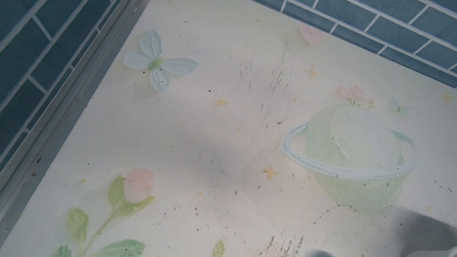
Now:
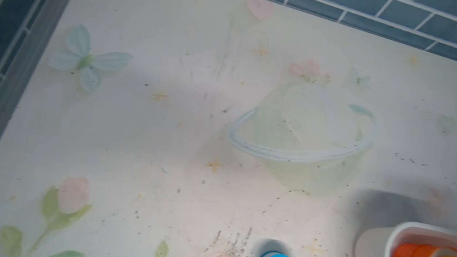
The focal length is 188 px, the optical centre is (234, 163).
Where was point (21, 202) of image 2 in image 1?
[89, 186]
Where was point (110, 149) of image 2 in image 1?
[174, 146]
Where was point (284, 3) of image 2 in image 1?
[330, 33]
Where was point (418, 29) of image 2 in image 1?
[451, 69]
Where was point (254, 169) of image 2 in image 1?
[305, 180]
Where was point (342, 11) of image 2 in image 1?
[382, 46]
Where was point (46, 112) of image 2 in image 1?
[118, 104]
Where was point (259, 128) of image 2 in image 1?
[310, 142]
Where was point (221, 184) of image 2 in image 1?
[275, 191]
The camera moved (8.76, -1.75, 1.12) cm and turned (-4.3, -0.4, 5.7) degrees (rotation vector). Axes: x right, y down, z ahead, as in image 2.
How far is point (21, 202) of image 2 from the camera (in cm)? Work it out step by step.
Match in image 1: (89, 186)
Lens distortion: small
With the camera's turn undone = (89, 186) rotated by (4.3, 0.4, -5.7) degrees = (95, 186)
Shift in x = 95 - 21 = 74 px
Pixels from centre = 95 - 234 = -139 px
Depth = (focal length · move right - pixels from centre · move ahead) / shift = (188 · 8.76 - (-139) · 1.12) / 74 = (1646.88 - (-155.68)) / 74 = 1802.56 / 74 = 24.4 cm
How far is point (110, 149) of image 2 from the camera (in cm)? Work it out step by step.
Match in image 1: (174, 146)
Lens distortion: small
With the camera's turn undone = (174, 146) rotated by (4.3, 0.4, -5.7) degrees = (173, 138)
Shift in x = 173 - 110 = 63 px
Pixels from centre = 173 - 234 = -61 px
Depth = (focal length · move right - pixels from centre · move ahead) / shift = (188 · 8.76 - (-61) · 1.12) / 63 = (1646.88 - (-68.32)) / 63 = 1715.2 / 63 = 27.2 cm
